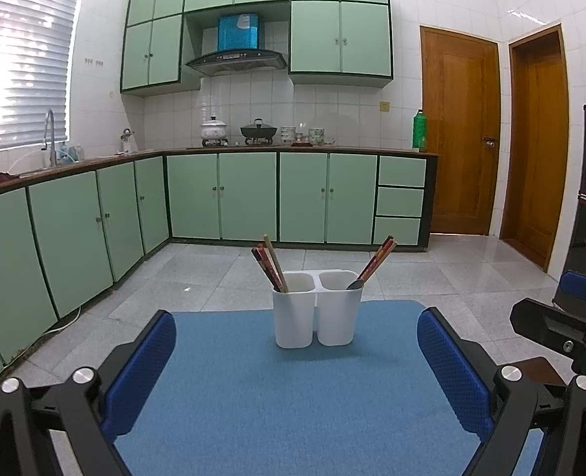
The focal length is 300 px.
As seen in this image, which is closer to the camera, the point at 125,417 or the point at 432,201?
the point at 125,417

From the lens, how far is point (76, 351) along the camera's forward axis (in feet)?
3.480

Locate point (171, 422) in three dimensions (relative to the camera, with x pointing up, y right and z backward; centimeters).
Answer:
(-25.6, -16.7, -33.4)

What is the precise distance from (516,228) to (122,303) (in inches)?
136.86

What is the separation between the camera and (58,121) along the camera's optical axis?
154.2cm

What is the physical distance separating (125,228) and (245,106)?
1.551 m

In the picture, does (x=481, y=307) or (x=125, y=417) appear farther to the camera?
(x=481, y=307)

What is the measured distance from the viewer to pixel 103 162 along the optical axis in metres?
1.471

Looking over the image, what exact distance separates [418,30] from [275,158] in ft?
6.169

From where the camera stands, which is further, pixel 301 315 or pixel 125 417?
pixel 301 315

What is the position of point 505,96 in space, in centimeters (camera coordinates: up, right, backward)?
(138.1, 211.7, -219.9)

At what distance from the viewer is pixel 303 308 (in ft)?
1.571

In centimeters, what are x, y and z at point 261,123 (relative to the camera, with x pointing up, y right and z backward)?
(94.4, -26.5, -234.6)

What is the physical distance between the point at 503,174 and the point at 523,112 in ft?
2.267

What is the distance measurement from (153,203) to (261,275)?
3.336ft

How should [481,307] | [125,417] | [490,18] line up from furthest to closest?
[490,18], [481,307], [125,417]

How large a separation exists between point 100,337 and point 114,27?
8.249 ft

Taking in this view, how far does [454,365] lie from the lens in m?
0.084

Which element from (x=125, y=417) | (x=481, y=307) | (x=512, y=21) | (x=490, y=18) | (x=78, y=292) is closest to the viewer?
(x=125, y=417)

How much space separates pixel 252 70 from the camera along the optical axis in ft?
8.017

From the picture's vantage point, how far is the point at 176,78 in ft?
6.925

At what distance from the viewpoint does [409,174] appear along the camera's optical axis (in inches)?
82.22

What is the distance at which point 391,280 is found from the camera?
6.141 feet
